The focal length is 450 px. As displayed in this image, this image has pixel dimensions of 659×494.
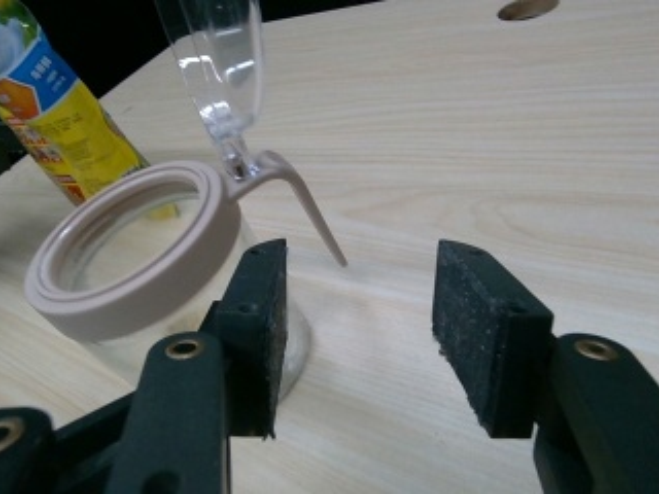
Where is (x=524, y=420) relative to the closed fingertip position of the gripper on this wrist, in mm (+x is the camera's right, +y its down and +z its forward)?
(27, 22, -34)

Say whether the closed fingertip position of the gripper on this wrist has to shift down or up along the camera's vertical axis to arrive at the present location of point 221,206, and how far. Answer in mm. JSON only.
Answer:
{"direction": "up", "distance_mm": 22}

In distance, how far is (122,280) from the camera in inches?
5.32

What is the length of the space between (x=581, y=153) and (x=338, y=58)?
0.914 ft

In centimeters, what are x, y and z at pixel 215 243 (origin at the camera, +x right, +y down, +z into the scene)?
(-3.8, -0.1, 14.8)

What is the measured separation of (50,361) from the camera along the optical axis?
26.7cm

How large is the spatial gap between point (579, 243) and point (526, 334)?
15.8cm

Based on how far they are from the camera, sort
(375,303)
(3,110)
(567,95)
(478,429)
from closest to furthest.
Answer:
(478,429), (375,303), (567,95), (3,110)

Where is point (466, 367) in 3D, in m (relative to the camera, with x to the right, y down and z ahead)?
(0.027, 0.024, 0.089)

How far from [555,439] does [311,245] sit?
201 mm

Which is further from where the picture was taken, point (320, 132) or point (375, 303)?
point (320, 132)

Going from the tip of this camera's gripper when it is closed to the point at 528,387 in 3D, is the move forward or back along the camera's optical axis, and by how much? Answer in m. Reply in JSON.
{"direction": "back", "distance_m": 0.036}

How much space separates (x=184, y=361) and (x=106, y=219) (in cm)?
14.5

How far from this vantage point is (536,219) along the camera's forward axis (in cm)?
22.5

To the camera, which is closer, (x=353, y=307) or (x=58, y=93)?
(x=353, y=307)

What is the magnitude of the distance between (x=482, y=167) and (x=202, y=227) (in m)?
0.183

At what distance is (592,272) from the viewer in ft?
0.639

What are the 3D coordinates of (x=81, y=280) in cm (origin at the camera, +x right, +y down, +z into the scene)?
(-9.5, 1.3, 16.9)

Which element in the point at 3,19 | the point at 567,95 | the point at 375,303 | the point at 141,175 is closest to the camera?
the point at 141,175

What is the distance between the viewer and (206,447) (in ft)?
0.166

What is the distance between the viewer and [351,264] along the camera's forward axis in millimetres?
244

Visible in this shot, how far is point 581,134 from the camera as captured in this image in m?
0.258

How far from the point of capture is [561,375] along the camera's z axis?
68 millimetres

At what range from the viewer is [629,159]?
0.234 metres

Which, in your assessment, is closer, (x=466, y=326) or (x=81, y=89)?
(x=466, y=326)

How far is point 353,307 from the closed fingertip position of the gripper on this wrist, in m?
0.113

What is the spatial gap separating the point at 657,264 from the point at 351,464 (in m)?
0.151
